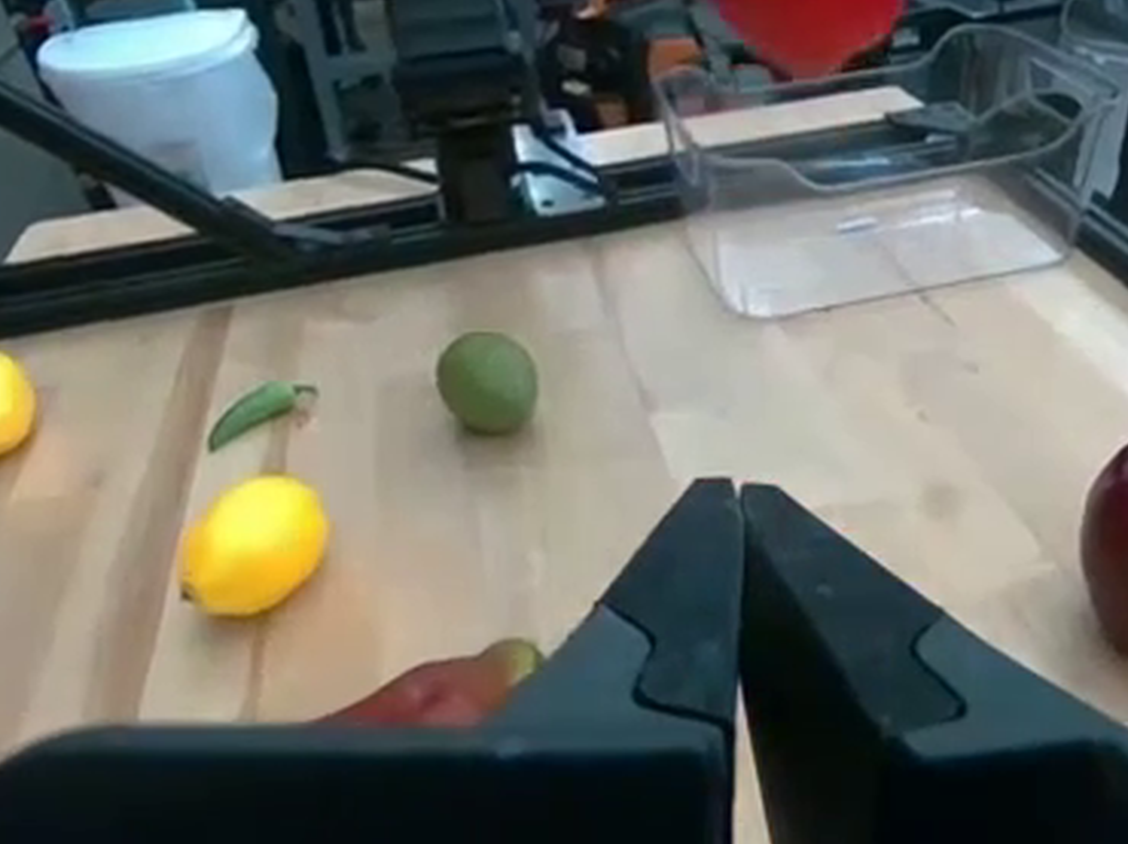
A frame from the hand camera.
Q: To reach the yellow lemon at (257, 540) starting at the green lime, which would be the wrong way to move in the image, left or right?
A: right
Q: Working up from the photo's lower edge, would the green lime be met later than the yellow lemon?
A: yes
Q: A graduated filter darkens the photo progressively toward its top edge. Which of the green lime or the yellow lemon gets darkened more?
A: the green lime
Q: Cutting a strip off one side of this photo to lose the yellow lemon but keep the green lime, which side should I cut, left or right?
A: left
